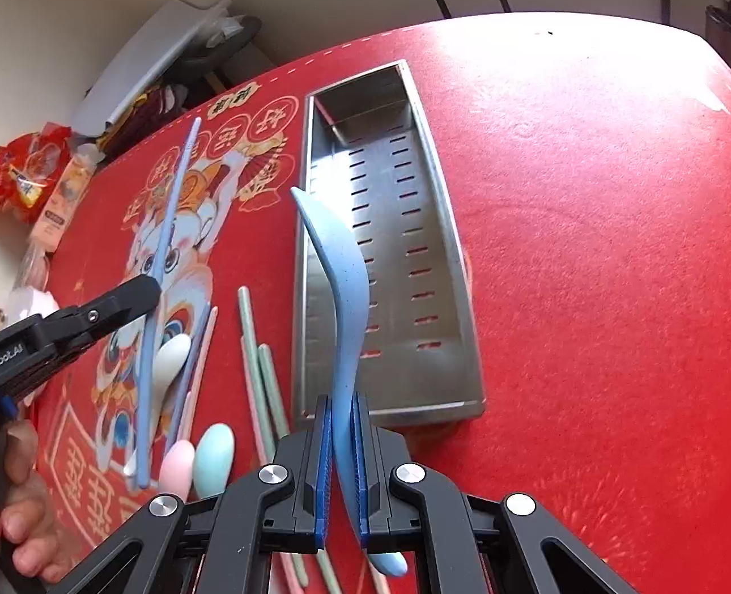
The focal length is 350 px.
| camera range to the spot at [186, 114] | 51 centimeters |
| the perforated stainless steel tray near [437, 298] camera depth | 21 centimeters |
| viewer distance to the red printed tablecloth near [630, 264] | 17 centimeters |
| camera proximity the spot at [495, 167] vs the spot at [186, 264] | the spot at [495, 167] |
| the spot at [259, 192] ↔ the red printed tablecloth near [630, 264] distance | 31 centimeters |
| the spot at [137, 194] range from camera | 46 centimeters |
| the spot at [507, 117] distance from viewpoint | 24 centimeters |
